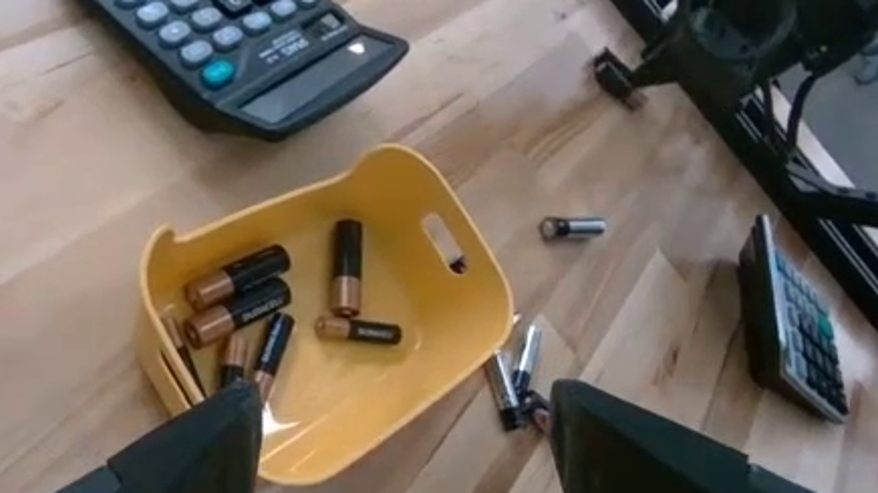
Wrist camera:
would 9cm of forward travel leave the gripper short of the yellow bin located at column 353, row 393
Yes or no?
yes

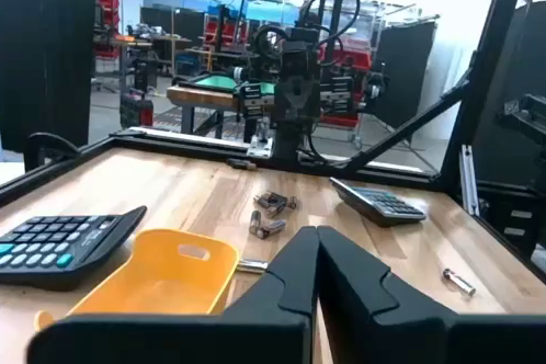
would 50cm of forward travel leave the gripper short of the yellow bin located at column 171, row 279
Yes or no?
no

